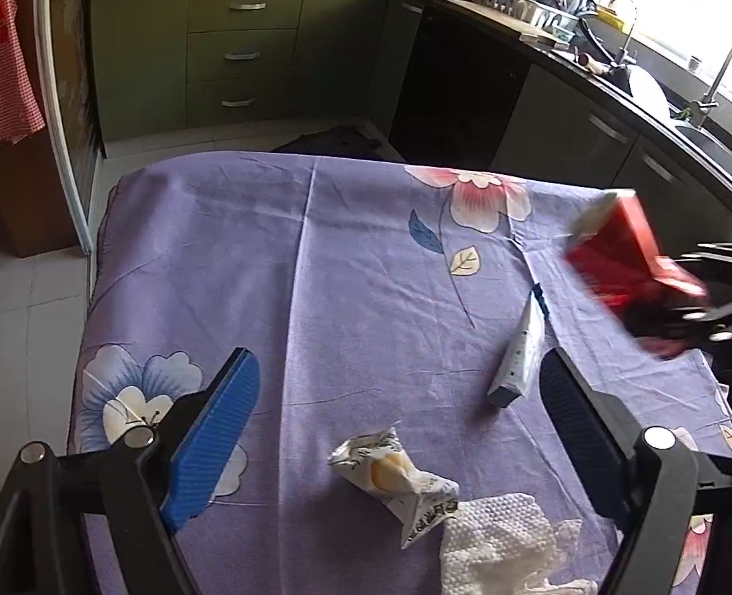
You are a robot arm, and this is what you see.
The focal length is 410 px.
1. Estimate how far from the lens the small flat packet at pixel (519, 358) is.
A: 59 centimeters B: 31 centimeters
B: 31 centimeters
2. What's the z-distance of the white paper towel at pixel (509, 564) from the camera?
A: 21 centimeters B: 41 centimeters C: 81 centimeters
A: 21 centimeters
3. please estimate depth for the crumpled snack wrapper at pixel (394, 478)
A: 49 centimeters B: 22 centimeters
B: 22 centimeters
